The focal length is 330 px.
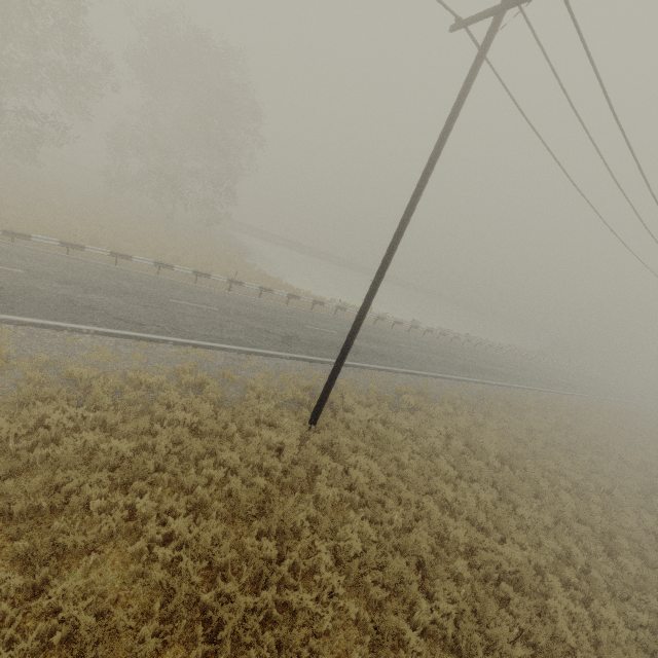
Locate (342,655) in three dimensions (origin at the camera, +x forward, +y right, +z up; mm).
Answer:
(5738, 242, -5693)

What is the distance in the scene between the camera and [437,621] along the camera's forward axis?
6.73m

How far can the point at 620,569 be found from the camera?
418 inches

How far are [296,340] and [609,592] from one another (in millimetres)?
14119

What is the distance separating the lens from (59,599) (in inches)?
180

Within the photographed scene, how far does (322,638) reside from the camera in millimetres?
5844

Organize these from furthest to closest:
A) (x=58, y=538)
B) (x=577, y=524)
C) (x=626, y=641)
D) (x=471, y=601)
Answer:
(x=577, y=524)
(x=626, y=641)
(x=471, y=601)
(x=58, y=538)

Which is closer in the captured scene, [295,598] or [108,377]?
[295,598]

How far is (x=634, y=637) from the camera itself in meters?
7.96

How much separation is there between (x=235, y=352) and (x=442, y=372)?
558 inches

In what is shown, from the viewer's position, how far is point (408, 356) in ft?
72.3

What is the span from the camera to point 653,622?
28.5 feet

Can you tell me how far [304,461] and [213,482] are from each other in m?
2.58

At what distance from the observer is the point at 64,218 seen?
2078 centimetres

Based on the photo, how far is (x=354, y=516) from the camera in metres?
8.11

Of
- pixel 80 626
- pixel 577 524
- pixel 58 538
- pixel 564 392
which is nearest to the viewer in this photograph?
pixel 80 626

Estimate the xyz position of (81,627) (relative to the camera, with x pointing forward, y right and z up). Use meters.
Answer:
(4.42, -3.32, -4.01)

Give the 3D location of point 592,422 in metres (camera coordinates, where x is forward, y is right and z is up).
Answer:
(24.88, 19.94, -7.03)

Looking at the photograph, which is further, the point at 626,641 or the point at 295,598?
the point at 626,641

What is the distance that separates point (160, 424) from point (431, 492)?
8.40 m

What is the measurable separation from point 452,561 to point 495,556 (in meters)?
1.11

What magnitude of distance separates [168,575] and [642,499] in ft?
68.5

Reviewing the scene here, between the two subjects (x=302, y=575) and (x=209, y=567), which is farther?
(x=302, y=575)
